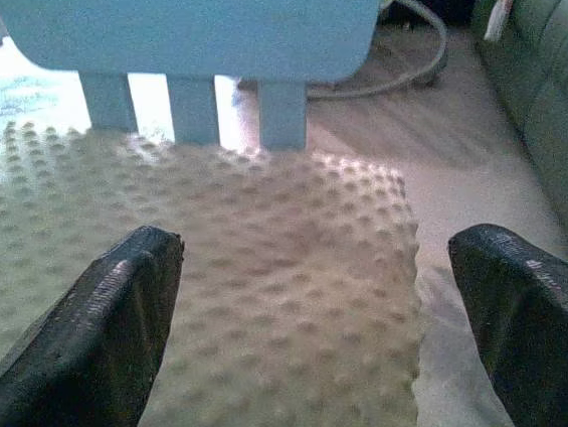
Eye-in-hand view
A string stretched from point [86, 241] to point [438, 414] would measure 56 cm.
A string stretched from point [509, 148] to point [85, 96] would measure 100 cm.
A string stretched from point [99, 175] to point [126, 288] would measure 32 cm.
Weighing point [99, 175] against point [438, 414] for camera distance, the nearer is point [99, 175].
